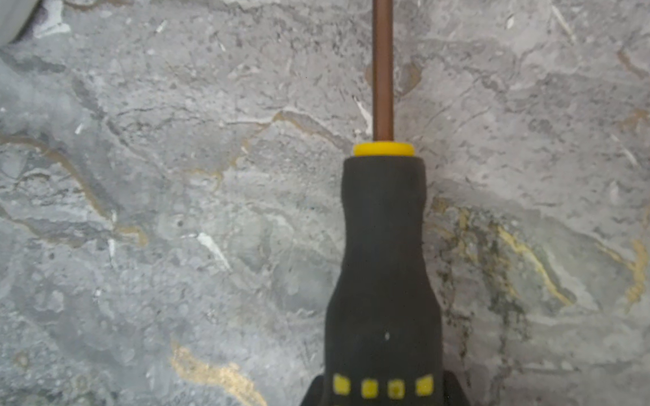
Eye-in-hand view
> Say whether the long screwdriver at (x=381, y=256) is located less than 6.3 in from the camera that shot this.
yes
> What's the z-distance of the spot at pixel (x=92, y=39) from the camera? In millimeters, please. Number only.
121
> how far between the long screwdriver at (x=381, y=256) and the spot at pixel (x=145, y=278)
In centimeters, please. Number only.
7.8
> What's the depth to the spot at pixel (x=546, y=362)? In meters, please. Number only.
0.089
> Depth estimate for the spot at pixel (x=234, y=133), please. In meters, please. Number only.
0.110
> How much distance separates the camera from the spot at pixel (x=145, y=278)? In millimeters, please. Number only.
120
